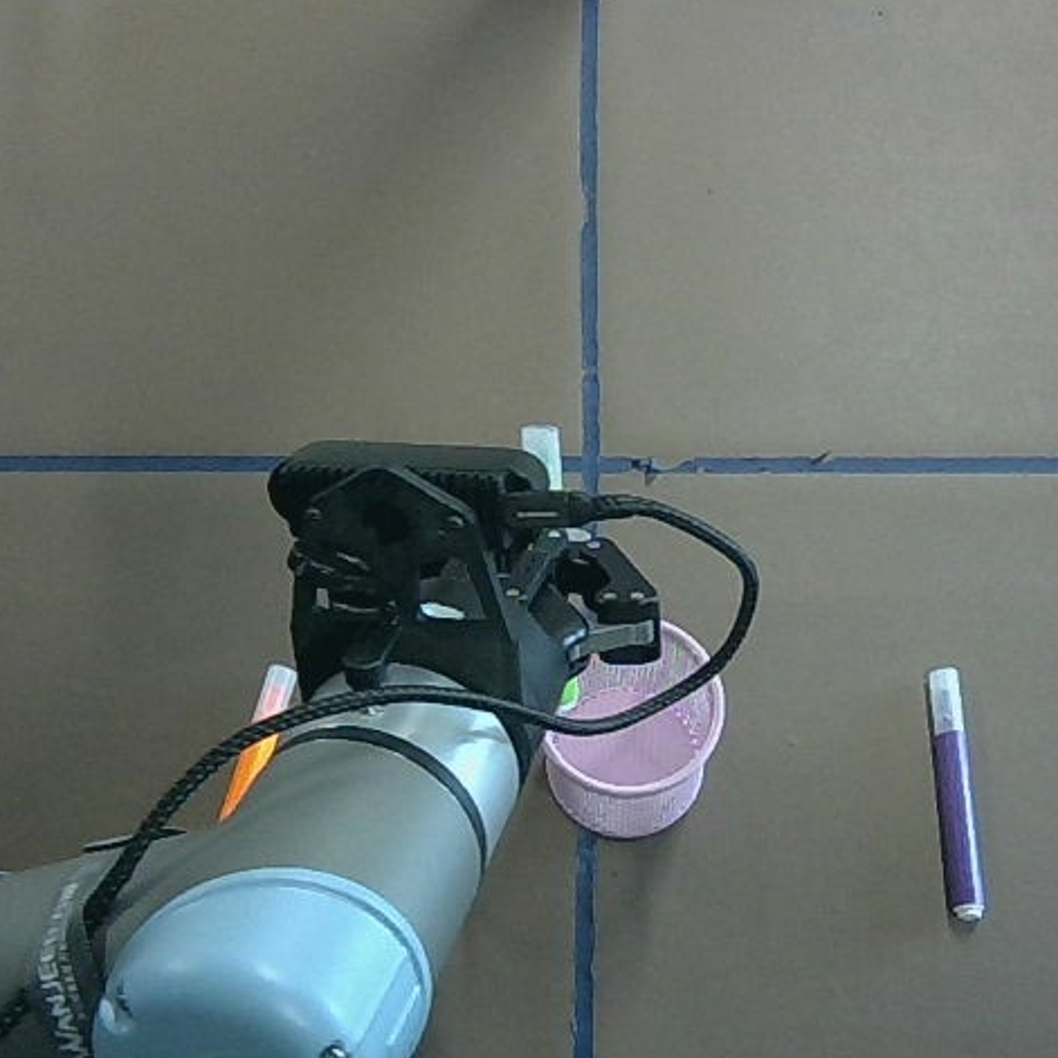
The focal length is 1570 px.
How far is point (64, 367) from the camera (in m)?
0.919
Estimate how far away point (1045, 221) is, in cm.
95.9
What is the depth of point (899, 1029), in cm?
78.6
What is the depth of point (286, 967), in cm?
38.4
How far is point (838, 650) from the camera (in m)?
0.858
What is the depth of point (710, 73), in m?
0.995
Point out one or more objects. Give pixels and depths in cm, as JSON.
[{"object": "purple highlighter pen", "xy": [946, 688], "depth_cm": 85.1}]
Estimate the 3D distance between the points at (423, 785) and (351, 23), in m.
0.720
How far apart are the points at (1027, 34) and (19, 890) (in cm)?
84.8
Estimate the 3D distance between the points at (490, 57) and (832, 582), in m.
0.413
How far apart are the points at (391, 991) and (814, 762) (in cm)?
45.9
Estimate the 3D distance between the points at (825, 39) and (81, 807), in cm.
65.6
